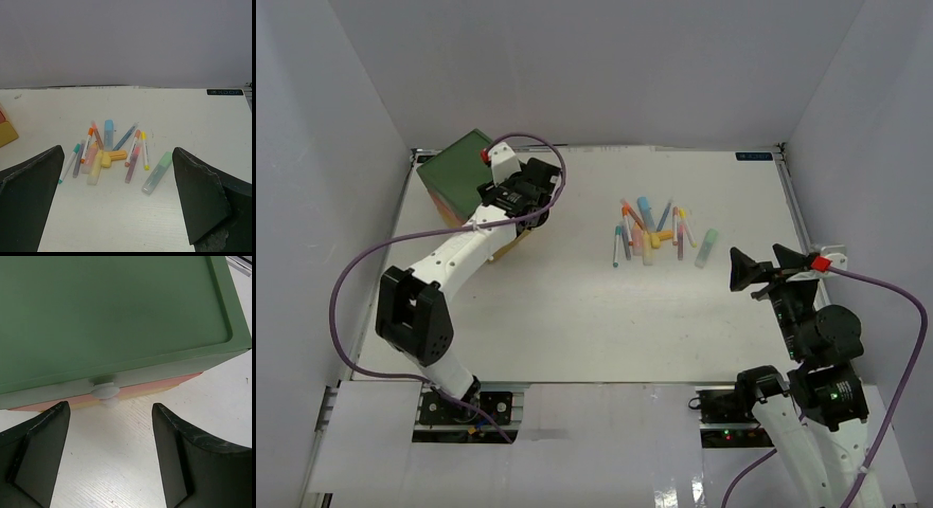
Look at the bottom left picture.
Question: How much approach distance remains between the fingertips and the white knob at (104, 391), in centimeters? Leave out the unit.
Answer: 0.6

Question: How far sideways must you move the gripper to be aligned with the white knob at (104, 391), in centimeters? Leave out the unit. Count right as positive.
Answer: -0.4

